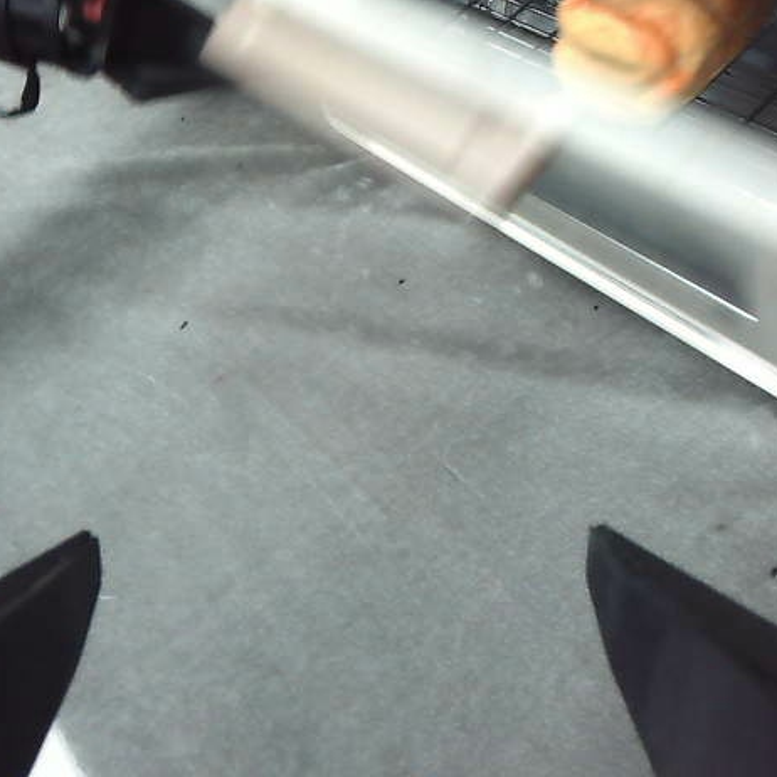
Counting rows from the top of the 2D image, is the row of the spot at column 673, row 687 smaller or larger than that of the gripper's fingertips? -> Larger.
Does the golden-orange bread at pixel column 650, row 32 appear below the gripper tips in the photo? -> No.
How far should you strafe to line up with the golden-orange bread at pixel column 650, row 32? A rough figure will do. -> Right 11 cm.
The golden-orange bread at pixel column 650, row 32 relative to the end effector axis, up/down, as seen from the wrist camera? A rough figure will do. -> Up 9 cm.
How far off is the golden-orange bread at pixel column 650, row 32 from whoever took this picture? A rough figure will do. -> 27 cm.
